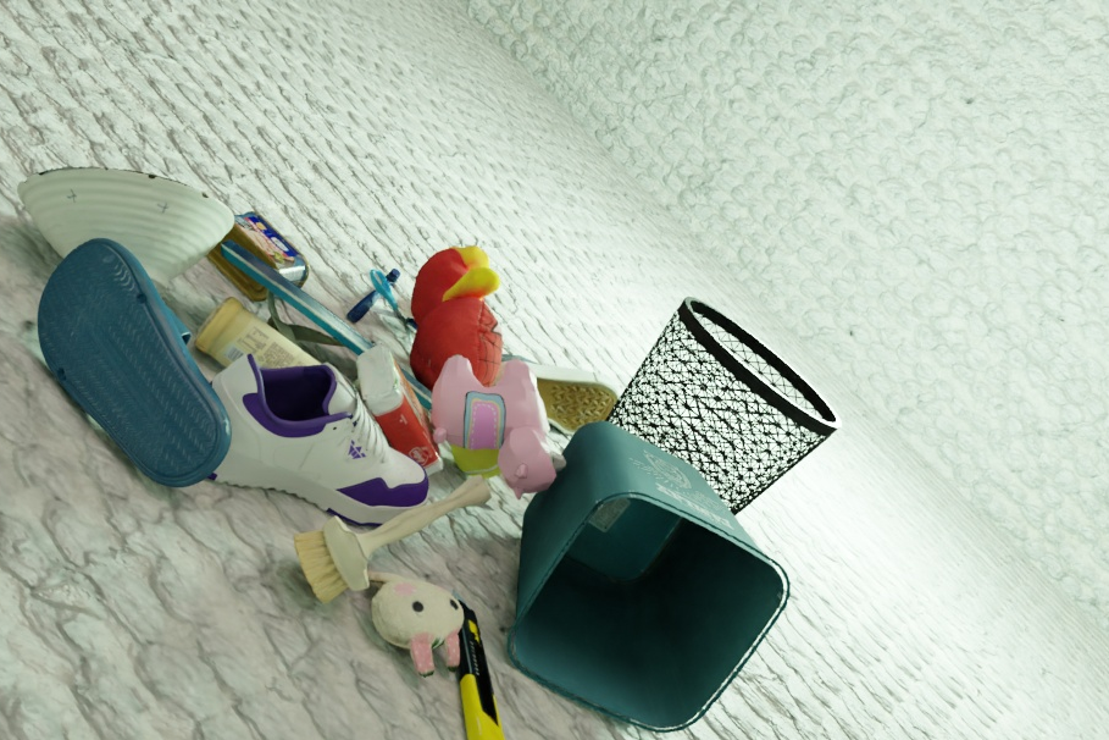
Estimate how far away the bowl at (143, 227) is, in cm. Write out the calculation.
Edge pixels: (18, 188), (220, 241)
Actual span across the view ~ 17.8 cm
Apparent span = sqrt((220 - 18)**2 + (241 - 188)**2) = 209 px
Focal length ~ 1120 px
Distance = focal length * actual span / apparent span = 1120 * 17.8 / 209 = 95.4 cm
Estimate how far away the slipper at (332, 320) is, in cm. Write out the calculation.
Edge pixels: (222, 245), (431, 398)
Actual span across the view ~ 25.2 cm
Apparent span = sqrt((431 - 222)**2 + (398 - 245)**2) = 259 px
Distance = focal length * actual span / apparent span = 1120 * 25.2 / 259 = 109.0 cm
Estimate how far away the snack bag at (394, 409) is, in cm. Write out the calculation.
Edge pixels: (363, 352), (435, 473)
Actual span across the view ~ 13.3 cm
Apparent span = sqrt((435 - 363)**2 + (473 - 352)**2) = 141 px
Distance = focal length * actual span / apparent span = 1120 * 13.3 / 141 = 105.6 cm
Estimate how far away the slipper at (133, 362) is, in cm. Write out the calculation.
Edge pixels: (60, 264), (211, 478)
Actual span across the view ~ 19.8 cm
Apparent span = sqrt((211 - 60)**2 + (478 - 264)**2) = 262 px
Distance = focal length * actual span / apparent span = 1120 * 19.8 / 262 = 84.6 cm
